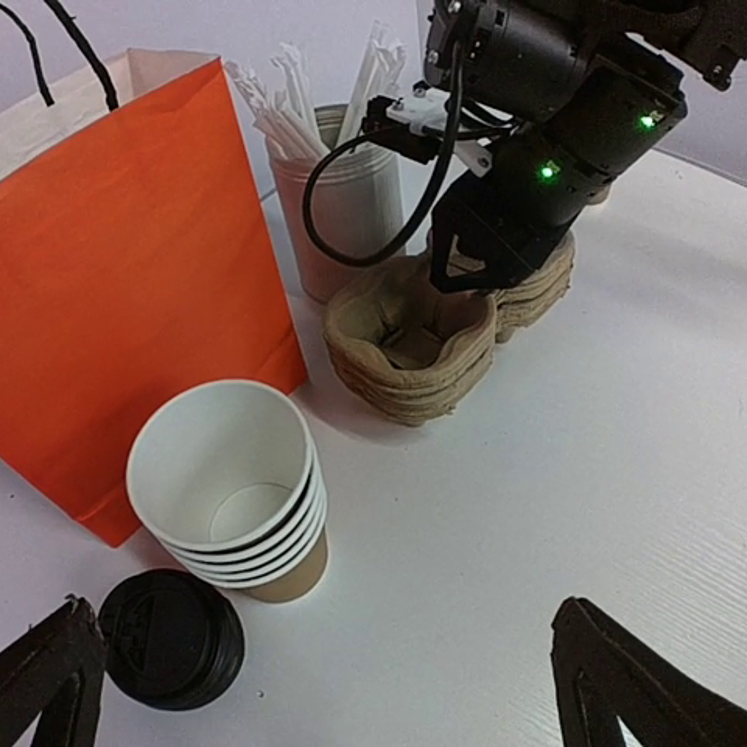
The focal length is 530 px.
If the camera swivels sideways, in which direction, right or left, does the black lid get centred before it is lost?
left
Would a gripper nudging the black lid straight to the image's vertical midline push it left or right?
right
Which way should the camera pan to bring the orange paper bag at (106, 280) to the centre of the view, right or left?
left
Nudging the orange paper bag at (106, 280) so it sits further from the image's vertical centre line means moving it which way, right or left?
left
